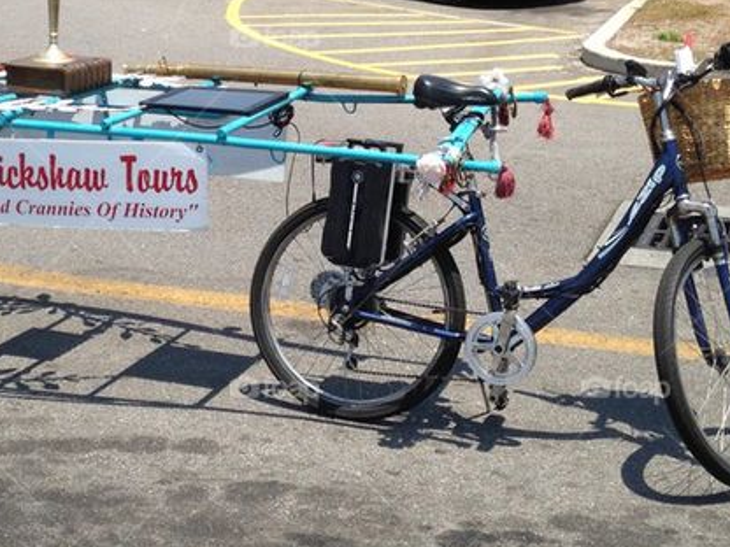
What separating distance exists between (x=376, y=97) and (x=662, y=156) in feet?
3.28

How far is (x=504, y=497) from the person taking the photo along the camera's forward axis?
466 centimetres

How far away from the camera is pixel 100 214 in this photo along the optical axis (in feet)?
16.4

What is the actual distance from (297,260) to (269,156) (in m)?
0.36

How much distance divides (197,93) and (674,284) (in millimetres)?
1804

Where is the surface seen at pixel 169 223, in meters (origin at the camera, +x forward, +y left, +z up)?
(4.91, 0.63, 0.16)

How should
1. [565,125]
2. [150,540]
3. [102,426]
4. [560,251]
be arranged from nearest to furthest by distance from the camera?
[150,540]
[102,426]
[560,251]
[565,125]

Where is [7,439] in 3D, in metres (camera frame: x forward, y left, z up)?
(4.97, 1.15, -0.54)

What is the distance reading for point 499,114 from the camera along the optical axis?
4881mm

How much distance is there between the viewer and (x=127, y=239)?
7312 mm

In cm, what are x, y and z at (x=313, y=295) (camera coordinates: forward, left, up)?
(515, 17, -7)

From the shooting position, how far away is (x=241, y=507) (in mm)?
4538

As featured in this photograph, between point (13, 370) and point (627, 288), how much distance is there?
2.69 meters

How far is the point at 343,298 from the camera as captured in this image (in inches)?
201

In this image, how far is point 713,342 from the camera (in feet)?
15.7

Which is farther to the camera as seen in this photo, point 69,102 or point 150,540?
point 69,102

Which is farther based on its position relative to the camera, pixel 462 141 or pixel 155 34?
pixel 155 34

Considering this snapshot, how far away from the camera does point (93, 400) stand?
17.4 ft

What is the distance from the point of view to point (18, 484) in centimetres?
463

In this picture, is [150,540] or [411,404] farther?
[411,404]

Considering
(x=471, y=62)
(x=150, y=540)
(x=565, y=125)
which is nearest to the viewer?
(x=150, y=540)

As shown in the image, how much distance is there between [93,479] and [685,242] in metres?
1.93

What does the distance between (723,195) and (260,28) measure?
6.92 m
